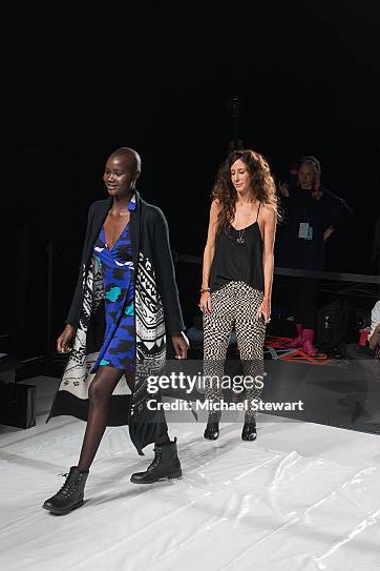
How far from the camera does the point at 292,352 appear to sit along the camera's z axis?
695 cm

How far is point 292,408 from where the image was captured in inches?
224

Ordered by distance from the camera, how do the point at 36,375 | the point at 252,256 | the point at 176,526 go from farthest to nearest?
the point at 36,375, the point at 252,256, the point at 176,526

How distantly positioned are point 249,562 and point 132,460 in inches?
50.1

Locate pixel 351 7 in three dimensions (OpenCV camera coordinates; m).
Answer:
(1.27, -2.19, 7.65)

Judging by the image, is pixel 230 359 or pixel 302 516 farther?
pixel 230 359

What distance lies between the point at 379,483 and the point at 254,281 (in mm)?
1165

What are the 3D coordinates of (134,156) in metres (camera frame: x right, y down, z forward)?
(-0.23, -0.55, 4.11)

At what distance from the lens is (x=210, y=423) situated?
5115mm

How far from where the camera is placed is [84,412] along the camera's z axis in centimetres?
452

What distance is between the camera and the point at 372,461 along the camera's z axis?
4.74 metres

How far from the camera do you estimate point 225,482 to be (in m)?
4.41

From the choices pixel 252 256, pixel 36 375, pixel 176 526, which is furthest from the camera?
pixel 36 375

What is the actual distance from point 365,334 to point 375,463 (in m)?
1.59

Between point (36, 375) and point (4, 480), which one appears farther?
point (36, 375)

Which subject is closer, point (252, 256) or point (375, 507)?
point (375, 507)

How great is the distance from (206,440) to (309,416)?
751 mm

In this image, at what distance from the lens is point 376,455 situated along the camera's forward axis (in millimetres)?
4816

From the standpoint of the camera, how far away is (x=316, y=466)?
4.65 m

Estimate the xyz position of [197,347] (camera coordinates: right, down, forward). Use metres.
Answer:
(0.05, 0.43, 6.69)

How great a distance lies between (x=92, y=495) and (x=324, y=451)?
131 cm

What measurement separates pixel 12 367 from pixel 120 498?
1372 millimetres

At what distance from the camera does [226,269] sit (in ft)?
16.1
